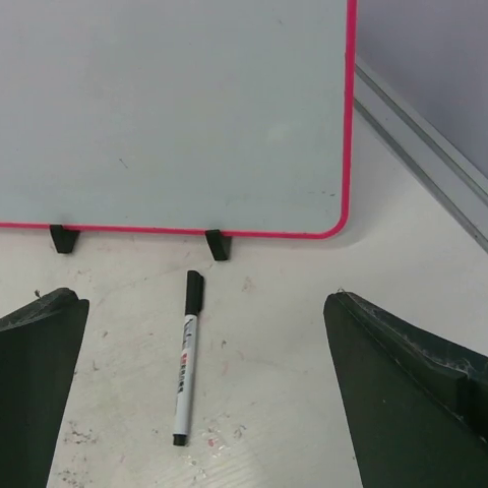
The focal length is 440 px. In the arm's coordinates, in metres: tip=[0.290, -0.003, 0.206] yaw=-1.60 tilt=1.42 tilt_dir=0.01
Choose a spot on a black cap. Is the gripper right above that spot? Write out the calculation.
Black cap: pixel (192, 279)
Going straight down, the gripper lands at: (272, 412)
Gap right in the image: about -0.061 m
Gap up in the image: about 0.113 m
Image right, in the arm's axes = (cos(yaw), sin(yaw)) = (cos(-1.60), sin(-1.60)) = (-0.029, -1.000)
Image up, in the arm's axes = (-sin(yaw), cos(yaw)) = (1.000, -0.029)
Move = gap right * image right + gap up * image up = -0.061 * (-0.029, -1.000) + 0.113 * (1.000, -0.029) = (0.115, 0.058) m
Goal = tip + move = (0.290, -0.003) + (0.115, 0.058) = (0.405, 0.055) m
Distance to move = sqrt(0.115^2 + 0.058^2) = 0.129 m
Lined up (within 0.02 m)? 0.129 >= 0.02, so no
